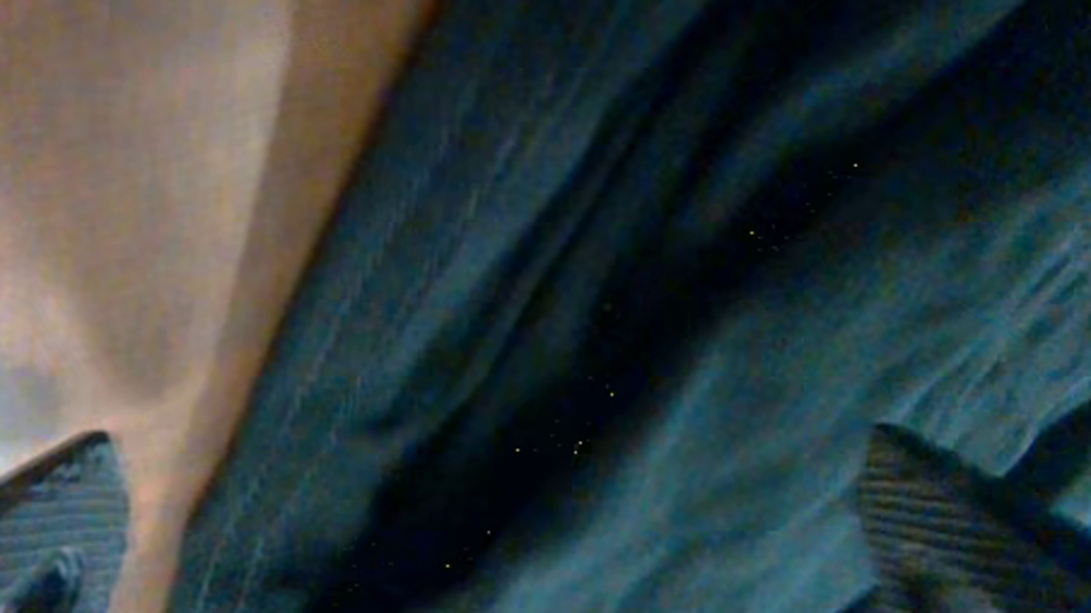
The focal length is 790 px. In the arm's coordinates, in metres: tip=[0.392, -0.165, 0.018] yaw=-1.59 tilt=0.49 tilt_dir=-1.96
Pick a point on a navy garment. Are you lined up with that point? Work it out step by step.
Navy garment: at (578, 382)
Spot straight below the gripper: (410, 328)
Error right in the image: about 0.032 m
Error up in the image: about -0.028 m
Image right, in the arm's axes = (cos(yaw), sin(yaw)) = (cos(-1.59), sin(-1.59)) = (-0.019, -1.000)
Image up, in the arm's axes = (-sin(yaw), cos(yaw)) = (1.000, -0.019)
Move = error right * image right + error up * image up = 0.032 * (-0.019, -1.000) + (-0.028) * (1.000, -0.019) = (-0.029, -0.031) m
Target = tip + move = (0.392, -0.165) + (-0.029, -0.031) = (0.363, -0.196) m
Distance to move = sqrt((-0.029)^2 + (-0.031)^2) = 0.042 m
Lined up (within 0.02 m)? 0.042 >= 0.02, so no
